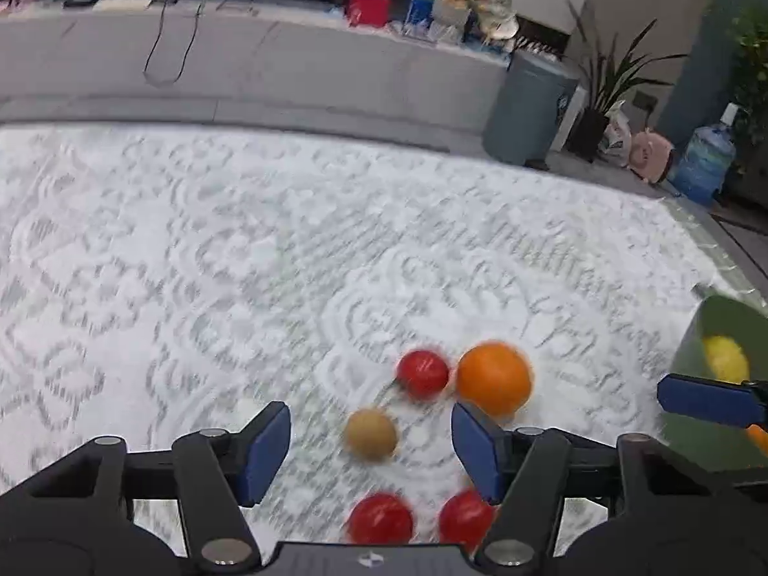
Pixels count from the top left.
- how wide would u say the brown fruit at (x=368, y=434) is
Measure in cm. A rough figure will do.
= 3
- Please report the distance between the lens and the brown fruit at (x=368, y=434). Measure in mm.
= 237
